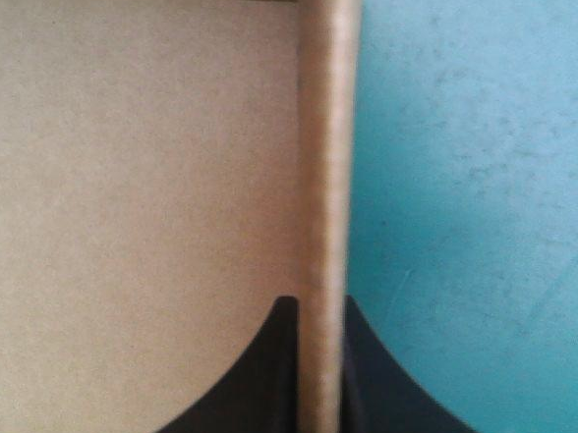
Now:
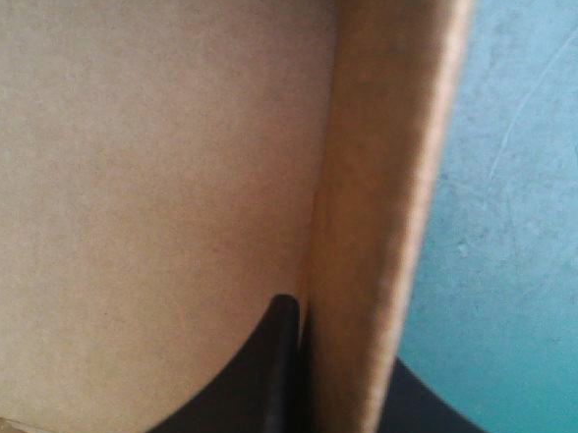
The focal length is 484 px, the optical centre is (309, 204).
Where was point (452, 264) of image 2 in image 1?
hidden
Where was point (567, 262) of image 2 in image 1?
hidden
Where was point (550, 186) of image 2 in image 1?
hidden
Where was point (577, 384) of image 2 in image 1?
out of view
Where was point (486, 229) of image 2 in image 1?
hidden
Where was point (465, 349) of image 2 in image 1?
out of view
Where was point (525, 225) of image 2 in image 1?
hidden
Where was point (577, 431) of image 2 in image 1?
out of view
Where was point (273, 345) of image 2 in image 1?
on the gripper
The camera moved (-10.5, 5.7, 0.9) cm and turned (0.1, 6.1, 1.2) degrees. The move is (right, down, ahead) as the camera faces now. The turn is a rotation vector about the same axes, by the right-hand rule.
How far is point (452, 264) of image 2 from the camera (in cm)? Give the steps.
Match in image 1: hidden, so can't triangulate
Depth ≈ 16.5 cm
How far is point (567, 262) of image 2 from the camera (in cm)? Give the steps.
Match in image 1: hidden, so can't triangulate
Depth ≈ 16.5 cm
